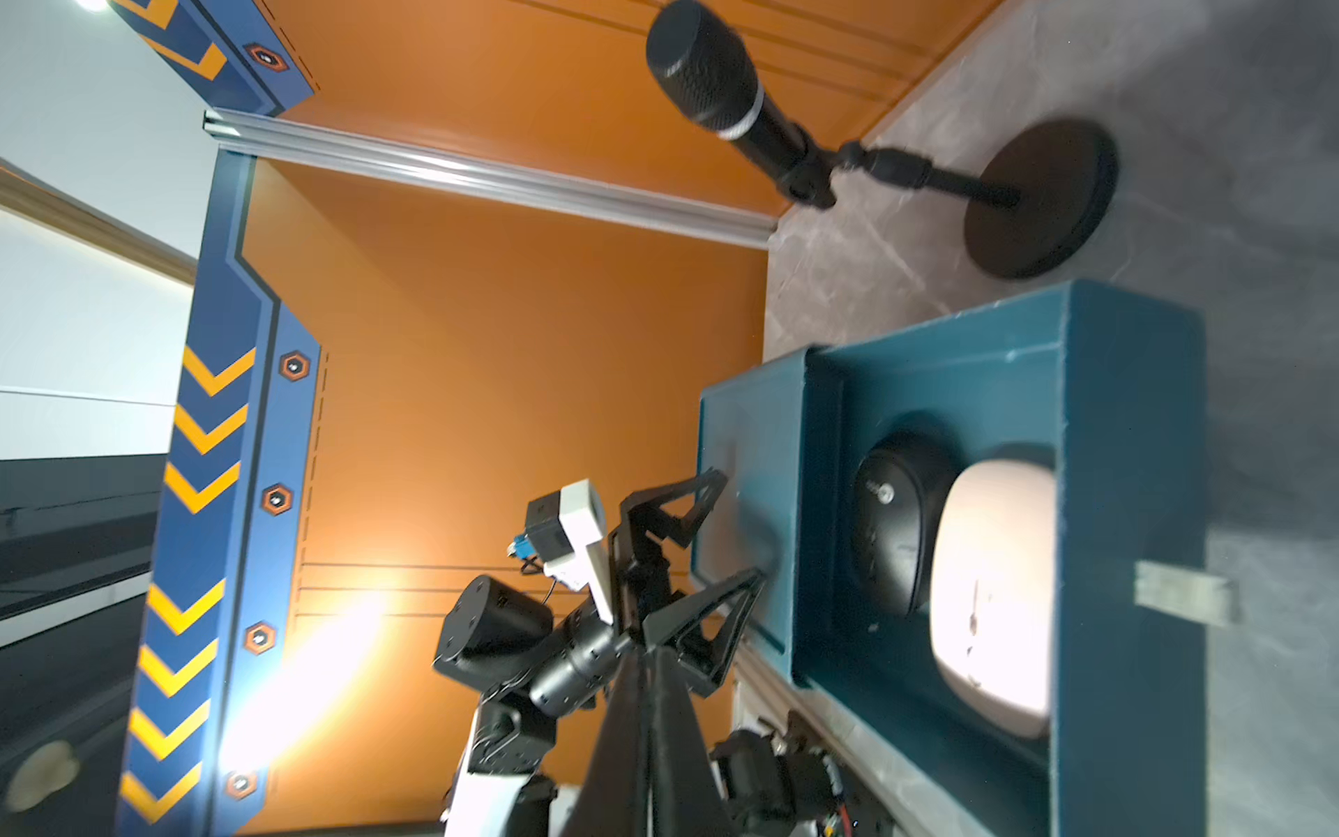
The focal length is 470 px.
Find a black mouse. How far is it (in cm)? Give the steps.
Location: (909, 472)
Edges: (874, 601), (918, 433)
Apparent span = √((918 − 874)² + (601 − 433)²) = 174 px
True span ≈ 9.6 cm
Depth = focal length × true span / apparent span = 470 × 9.6 / 174 = 25.9 cm
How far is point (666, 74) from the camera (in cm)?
24.3
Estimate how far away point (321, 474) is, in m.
0.727
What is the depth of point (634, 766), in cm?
6.6
